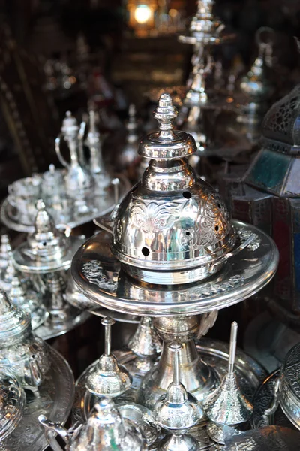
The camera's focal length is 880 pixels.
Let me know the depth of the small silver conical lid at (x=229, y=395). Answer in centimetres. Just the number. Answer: 91.1
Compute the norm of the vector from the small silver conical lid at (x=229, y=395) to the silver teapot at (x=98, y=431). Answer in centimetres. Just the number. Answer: 18.3
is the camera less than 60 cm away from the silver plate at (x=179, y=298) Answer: Nope.
